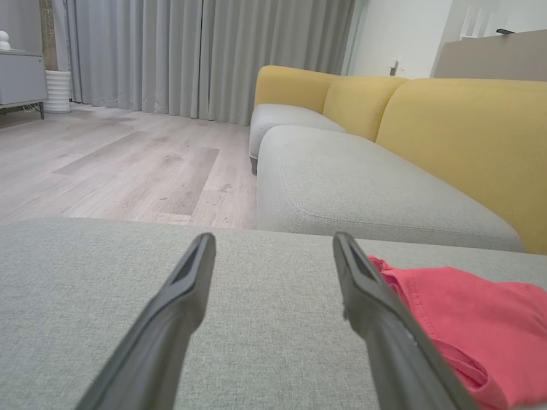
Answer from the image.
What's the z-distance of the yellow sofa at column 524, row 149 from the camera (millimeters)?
737 millimeters
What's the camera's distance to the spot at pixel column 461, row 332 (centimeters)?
19.9 centimeters
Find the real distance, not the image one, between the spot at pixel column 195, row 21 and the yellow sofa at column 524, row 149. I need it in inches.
132.2 inches
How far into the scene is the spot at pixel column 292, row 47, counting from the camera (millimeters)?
3355 millimeters
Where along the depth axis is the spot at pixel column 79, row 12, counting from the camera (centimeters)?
306.7 centimeters
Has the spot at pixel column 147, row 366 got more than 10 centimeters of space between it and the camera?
no
